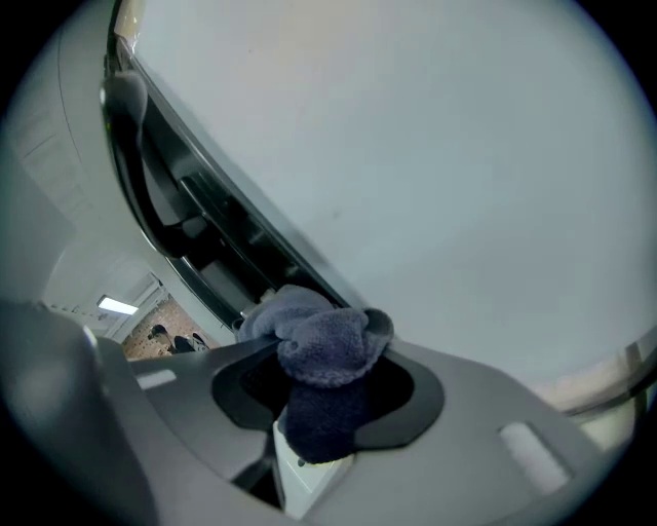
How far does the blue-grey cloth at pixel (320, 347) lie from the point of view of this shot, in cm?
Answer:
7.2cm
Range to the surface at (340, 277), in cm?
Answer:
10.6cm
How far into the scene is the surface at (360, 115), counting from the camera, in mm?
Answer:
61mm
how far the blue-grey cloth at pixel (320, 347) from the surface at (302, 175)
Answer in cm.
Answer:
9.5cm
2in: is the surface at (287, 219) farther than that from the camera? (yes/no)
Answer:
Yes
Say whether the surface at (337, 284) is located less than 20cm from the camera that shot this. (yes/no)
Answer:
Yes
